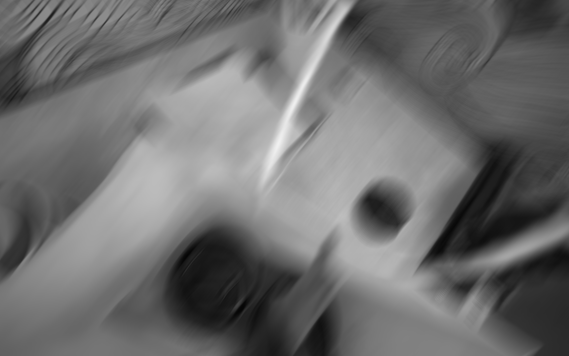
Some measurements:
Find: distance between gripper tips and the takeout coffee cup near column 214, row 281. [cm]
About 12.9 centimetres.
